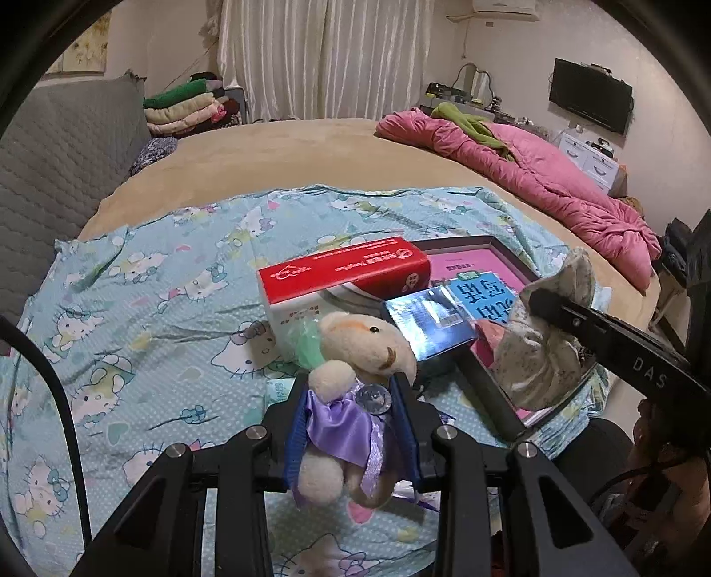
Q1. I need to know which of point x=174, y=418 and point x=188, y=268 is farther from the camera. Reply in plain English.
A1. Checking point x=174, y=418 against point x=188, y=268, the farther from the camera turns out to be point x=188, y=268.

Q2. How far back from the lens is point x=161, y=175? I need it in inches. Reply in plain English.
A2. The depth of point x=161, y=175 is 27.0 inches.

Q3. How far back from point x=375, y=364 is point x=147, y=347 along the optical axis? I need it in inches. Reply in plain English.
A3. From the viewpoint, point x=147, y=347 is farther than point x=375, y=364 by approximately 5.7 inches.

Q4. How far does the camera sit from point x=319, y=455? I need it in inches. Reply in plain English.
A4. The depth of point x=319, y=455 is 3.9 inches.

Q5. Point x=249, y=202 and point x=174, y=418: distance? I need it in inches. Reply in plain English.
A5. The real-world distance between point x=249, y=202 and point x=174, y=418 is approximately 18.2 inches.

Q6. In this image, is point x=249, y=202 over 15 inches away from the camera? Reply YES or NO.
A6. YES

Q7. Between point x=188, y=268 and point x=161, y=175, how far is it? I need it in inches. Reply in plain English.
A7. The straight-line distance between point x=161, y=175 and point x=188, y=268 is 25.4 inches.

